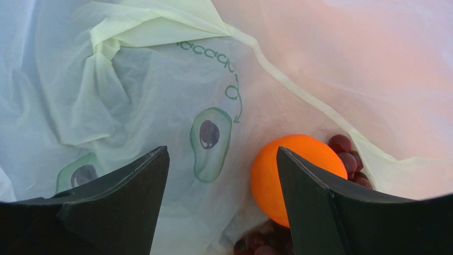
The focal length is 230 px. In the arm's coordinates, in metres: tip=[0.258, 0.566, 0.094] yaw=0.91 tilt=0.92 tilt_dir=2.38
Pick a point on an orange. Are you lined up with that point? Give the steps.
Orange: pixel (267, 177)
Going straight down, the gripper lands at: (216, 148)
Error right in the picture ≈ 0.039 m
Error up in the picture ≈ -0.022 m
Picture right, in the arm's axes = (cos(yaw), sin(yaw)) = (cos(0.91), sin(0.91)) = (0.614, 0.790)
Picture up, in the arm's axes = (-sin(yaw), cos(yaw)) = (-0.790, 0.614)
Move = error right · picture right + error up · picture up = 0.039 · (0.614, 0.790) + (-0.022) · (-0.790, 0.614) = (0.041, 0.017) m
New position = tip + move = (0.258, 0.566) + (0.041, 0.017) = (0.299, 0.583) m
Length of the move = √(0.041² + 0.017²) = 0.044 m
Lined up (within 0.02 m)? 0.044 ≥ 0.02, so no
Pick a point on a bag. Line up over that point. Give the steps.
Bag: pixel (159, 79)
Going straight down, the gripper lands at: (216, 148)
Error right in the picture ≈ -0.045 m
Error up in the picture ≈ 0.056 m
Picture right, in the arm's axes = (cos(yaw), sin(yaw)) = (cos(0.91), sin(0.91)) = (0.614, 0.790)
Picture up, in the arm's axes = (-sin(yaw), cos(yaw)) = (-0.790, 0.614)
Move = error right · picture right + error up · picture up = -0.045 · (0.614, 0.790) + 0.056 · (-0.790, 0.614) = (-0.072, -0.001) m
New position = tip + move = (0.258, 0.566) + (-0.072, -0.001) = (0.186, 0.565) m
Length of the move = √((-0.072)² + (-0.001)²) = 0.072 m
Lined up before the move (within 0.02 m)? 0.072 ≥ 0.02, so no
